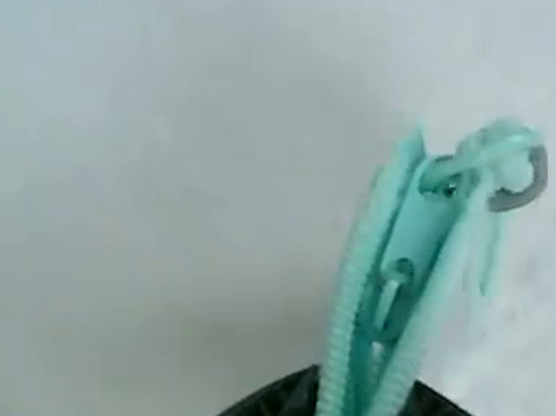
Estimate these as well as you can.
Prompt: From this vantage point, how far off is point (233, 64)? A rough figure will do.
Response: About 36 cm.

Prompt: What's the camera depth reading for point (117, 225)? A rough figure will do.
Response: Looks like 36 cm.

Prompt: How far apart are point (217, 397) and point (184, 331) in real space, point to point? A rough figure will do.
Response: Around 3 cm.

